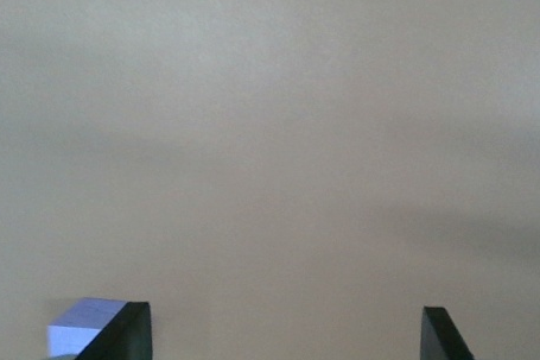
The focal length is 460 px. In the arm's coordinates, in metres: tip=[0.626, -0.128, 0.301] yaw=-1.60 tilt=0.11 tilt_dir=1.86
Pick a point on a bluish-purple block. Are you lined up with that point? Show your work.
Bluish-purple block: pixel (76, 328)
Going straight down, the gripper lands at: (338, 179)
Offset right in the image ≈ -0.264 m
Offset up in the image ≈ -0.145 m
Image right, in the arm's axes = (cos(yaw), sin(yaw)) = (cos(-1.60), sin(-1.60)) = (-0.029, -1.000)
Image up, in the arm's axes = (-sin(yaw), cos(yaw)) = (1.000, -0.029)
Move = offset right × image right + offset up × image up = -0.264 × (-0.029, -1.000) + (-0.145) × (1.000, -0.029) = (-0.137, 0.268) m
New position = tip + move = (0.626, -0.128) + (-0.137, 0.268) = (0.489, 0.140) m
Length of the move = √((-0.137)² + 0.268²) = 0.301 m
Lined up (within 0.02 m)? 0.301 ≥ 0.02, so no
